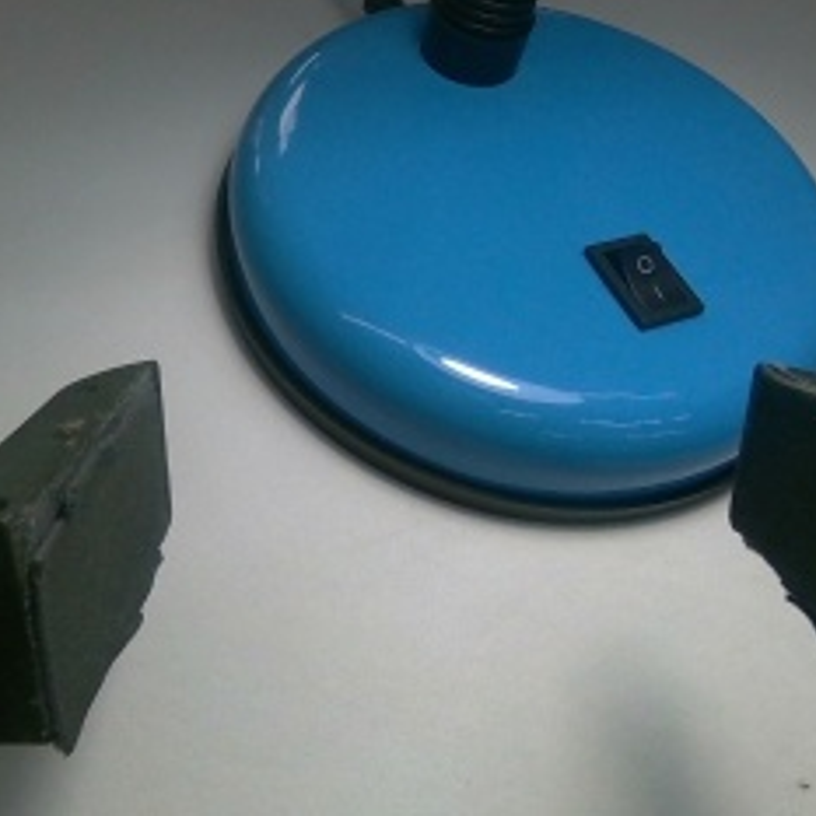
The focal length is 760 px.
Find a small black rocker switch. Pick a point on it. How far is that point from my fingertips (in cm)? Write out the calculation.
Where the fingertips would meet: at (442, 409), depth ≈ 11.2 cm
Small black rocker switch: at (646, 278), depth ≈ 14.8 cm
Ahead = object depth − fingertip depth = 14.8 − 11.2 = 3.6 cm
Right of the fingertips ≈ 4.3 cm
Down from the fingertips ≈ -2.5 cm
Total distance = √(ahead² + right² + down²) = √(3.6² + 4.3² + (-2.5)²) = 6.1 cm
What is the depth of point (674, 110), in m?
0.181
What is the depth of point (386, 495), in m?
0.144
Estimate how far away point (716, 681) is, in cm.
13.2
